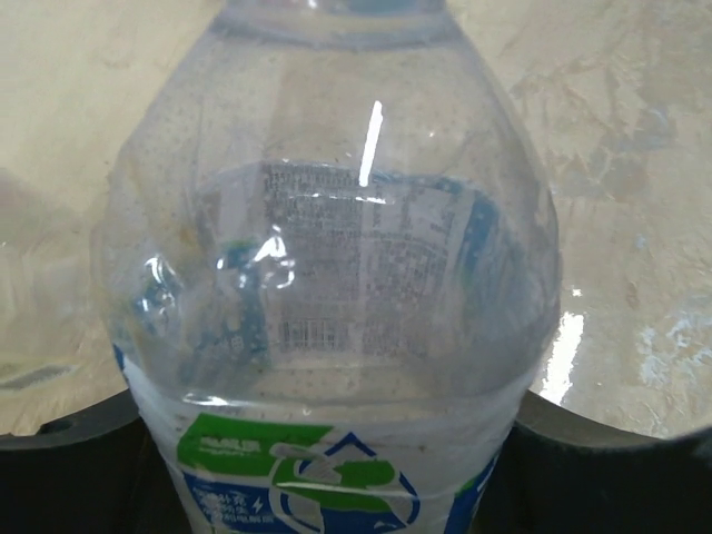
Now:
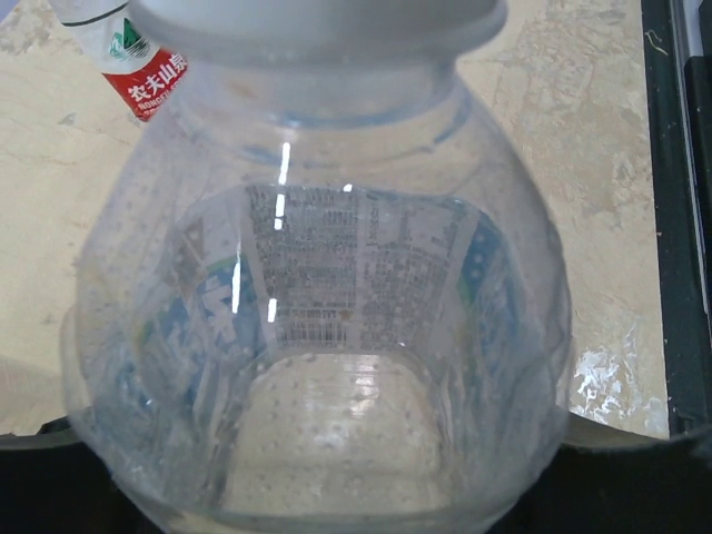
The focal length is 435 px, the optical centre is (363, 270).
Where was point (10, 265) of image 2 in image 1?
[31, 98]
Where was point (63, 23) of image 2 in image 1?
out of view
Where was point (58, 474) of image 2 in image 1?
on the gripper
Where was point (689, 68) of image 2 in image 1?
out of view
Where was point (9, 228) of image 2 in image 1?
[34, 58]
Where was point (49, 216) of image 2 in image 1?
[78, 50]
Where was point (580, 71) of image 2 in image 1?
out of view
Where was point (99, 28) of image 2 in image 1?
out of view
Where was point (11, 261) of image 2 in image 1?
[33, 94]
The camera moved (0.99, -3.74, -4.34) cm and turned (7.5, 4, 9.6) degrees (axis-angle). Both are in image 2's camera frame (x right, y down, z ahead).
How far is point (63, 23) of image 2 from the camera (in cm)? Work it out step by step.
In image 1: out of view, so can't triangulate
Depth by eye ~ 27.0 cm
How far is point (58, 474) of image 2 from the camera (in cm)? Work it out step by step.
In image 1: it moves with the camera, so can't triangulate
Depth by eye ~ 5.5 cm
